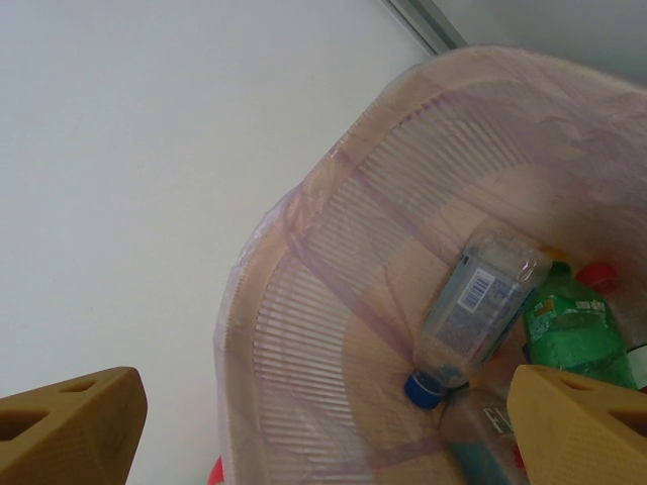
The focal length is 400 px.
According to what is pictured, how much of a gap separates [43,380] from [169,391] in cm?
16.9

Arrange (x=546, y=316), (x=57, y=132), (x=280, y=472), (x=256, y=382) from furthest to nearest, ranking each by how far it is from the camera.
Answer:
(x=57, y=132)
(x=546, y=316)
(x=256, y=382)
(x=280, y=472)

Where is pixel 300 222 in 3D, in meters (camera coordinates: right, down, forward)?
(-0.017, -0.013, 0.284)

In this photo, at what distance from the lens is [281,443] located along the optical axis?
241 mm

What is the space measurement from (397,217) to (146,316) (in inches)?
16.01

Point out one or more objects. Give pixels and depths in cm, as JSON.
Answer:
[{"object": "blue cap", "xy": [425, 390], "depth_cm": 34.6}, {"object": "green bottle", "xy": [576, 329], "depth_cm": 28.5}]

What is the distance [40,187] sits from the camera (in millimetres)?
426

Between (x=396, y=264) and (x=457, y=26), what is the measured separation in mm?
342

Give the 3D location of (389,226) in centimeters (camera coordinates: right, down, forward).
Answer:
(5.0, -1.1, 30.5)

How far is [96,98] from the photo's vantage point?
0.410 meters

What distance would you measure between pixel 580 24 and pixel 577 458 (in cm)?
49.2

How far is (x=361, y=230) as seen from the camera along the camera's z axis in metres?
0.300

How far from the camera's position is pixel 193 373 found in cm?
62.5

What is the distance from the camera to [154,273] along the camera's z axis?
52.2 cm

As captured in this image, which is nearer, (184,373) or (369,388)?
(369,388)

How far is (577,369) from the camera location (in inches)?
10.97

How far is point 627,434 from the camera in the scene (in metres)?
0.062

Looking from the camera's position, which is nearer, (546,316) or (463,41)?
(546,316)
